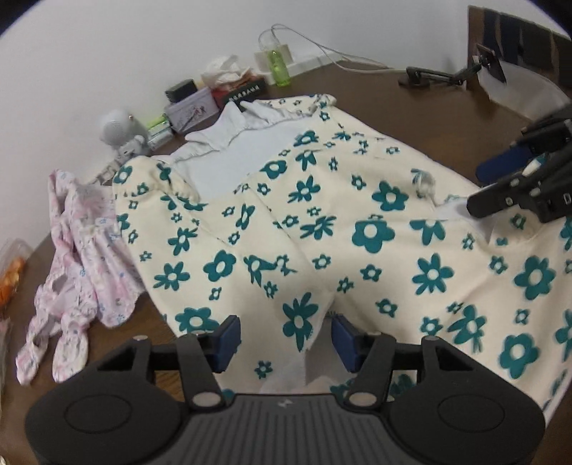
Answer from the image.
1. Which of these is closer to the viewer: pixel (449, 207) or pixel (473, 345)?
Pixel (473, 345).
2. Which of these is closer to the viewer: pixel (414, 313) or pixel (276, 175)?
Pixel (414, 313).
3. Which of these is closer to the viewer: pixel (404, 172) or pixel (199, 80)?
Pixel (404, 172).
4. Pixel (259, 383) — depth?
15.2 cm.
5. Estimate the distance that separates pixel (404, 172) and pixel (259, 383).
19.5 cm.
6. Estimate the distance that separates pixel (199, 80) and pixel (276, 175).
41.4 cm.
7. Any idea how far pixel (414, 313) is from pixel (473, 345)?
4.5 cm.
